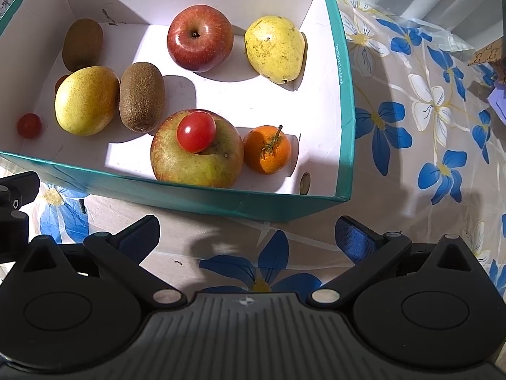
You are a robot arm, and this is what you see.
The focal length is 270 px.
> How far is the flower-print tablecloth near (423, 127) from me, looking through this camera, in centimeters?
approx. 29.8 centimeters
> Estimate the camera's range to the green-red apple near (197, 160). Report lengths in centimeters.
approx. 17.7 centimeters
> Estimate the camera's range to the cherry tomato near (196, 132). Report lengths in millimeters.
approx. 168 millimeters
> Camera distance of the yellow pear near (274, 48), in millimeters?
approx. 231 millimeters
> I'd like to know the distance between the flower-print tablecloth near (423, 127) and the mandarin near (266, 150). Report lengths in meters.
approx. 0.236 meters
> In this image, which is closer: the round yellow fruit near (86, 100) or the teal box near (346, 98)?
the teal box
